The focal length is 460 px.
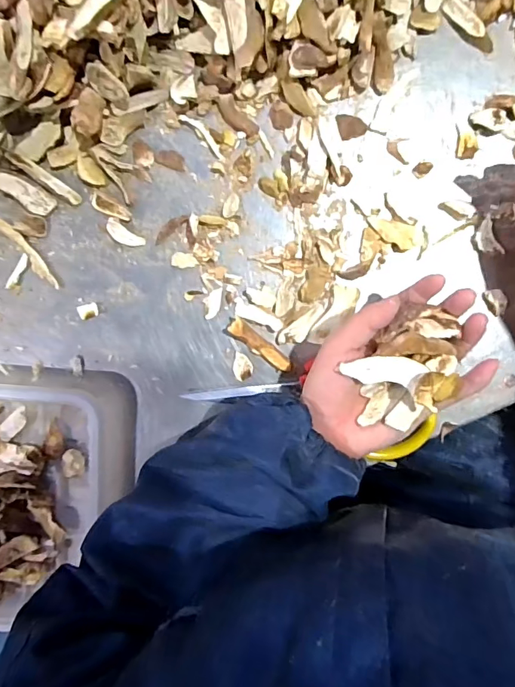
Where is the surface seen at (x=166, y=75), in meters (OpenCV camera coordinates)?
(-0.069, -0.204, 0.353)

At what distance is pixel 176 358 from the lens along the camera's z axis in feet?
1.260

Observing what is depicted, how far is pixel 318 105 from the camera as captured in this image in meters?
0.359

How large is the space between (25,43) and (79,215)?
11.7cm

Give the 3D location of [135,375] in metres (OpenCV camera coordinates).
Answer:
(-0.101, 0.027, 0.385)

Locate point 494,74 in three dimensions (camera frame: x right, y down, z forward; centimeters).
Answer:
(18.3, -20.7, 35.7)

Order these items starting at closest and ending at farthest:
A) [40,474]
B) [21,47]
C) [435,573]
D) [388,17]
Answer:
1. [435,573]
2. [21,47]
3. [388,17]
4. [40,474]

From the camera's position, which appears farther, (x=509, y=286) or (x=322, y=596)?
(x=509, y=286)

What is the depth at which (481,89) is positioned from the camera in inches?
14.06

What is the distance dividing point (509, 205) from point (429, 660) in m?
0.317

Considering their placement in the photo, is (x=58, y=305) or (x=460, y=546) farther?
(x=58, y=305)

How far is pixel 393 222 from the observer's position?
0.363m

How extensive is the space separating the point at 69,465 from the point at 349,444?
0.233 m

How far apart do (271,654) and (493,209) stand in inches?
13.38

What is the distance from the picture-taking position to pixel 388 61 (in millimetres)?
343

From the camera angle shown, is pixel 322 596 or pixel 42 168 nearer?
pixel 322 596

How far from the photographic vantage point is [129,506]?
0.339 m

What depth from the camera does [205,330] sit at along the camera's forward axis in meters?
0.379

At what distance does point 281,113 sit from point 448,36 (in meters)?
0.140

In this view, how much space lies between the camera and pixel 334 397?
1.021 ft

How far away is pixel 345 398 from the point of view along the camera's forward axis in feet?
1.023

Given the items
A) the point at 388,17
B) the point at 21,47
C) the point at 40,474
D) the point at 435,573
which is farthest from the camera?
the point at 40,474

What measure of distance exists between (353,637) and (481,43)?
409mm
